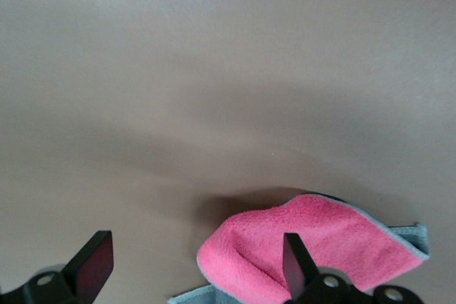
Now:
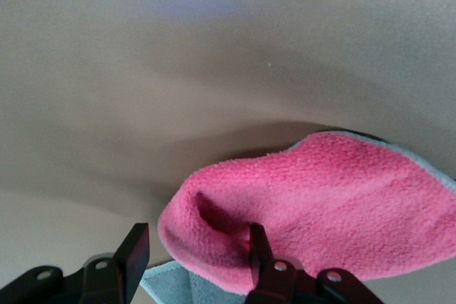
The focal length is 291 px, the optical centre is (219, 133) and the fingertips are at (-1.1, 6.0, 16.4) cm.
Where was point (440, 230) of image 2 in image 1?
[381, 259]
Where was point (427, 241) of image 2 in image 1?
[374, 267]
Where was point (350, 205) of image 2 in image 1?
[324, 242]
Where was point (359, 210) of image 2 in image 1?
[330, 246]
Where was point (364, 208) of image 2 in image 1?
[333, 245]
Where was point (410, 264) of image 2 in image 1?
[365, 284]
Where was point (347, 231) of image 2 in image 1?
[324, 262]
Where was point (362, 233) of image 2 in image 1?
[334, 262]
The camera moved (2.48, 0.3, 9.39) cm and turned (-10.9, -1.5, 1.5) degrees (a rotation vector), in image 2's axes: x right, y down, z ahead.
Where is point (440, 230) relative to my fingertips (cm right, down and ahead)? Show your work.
Match in image 1: (381, 259)
Lens distortion: small
Corrected for the turn = (381, 259) rotated by (10.9, 1.5, -1.5) degrees = (384, 195)
Shift in x = 384 - 440 = -56 px
Pixels from centre = 384 - 219 = 165 px
Depth = (focal length * move right - pixels from centre * move ahead) / shift = (291 * 2.48 - 165 * 9.39) / (-56) = (721.68 - 1549.35) / (-56) = -827.67 / (-56) = 14.8 cm
Right of the camera: about 11.4 cm
Down from the camera: about 5.0 cm
Offset = (right, down, depth) - fingertips = (11.4, 5.0, 14.8) - (-1.1, 6.0, 16.4) = (12.5, -1.0, -1.6) cm
Between the fingers? no
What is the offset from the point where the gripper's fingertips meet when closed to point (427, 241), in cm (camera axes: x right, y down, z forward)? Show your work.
Match in image 1: (374, 267)
Lens distortion: small
Corrected for the turn = (374, 267) rotated by (10.9, 1.5, -1.5) degrees = (376, 202)
Shift in x = 376 - 427 = -51 px
Pixels from centre = 376 - 219 = 157 px
Depth = (focal length * move right - pixels from centre * move ahead) / shift = (291 * 2.48 - 157 * 9.39) / (-51) = (721.68 - 1474.23) / (-51) = -752.55 / (-51) = 14.8 cm
Right of the camera = (x - centre x) * depth / focal length = (427 - 219) * 14.8 / 291 = 10.6 cm
Down from the camera = (y - centre y) * depth / focal length = (241 - 133) * 14.8 / 291 = 5.5 cm
Offset = (right, down, depth) - fingertips = (10.6, 5.5, 14.8) - (-1.1, 6.0, 16.4) = (11.7, -0.5, -1.6) cm
Between the fingers? no
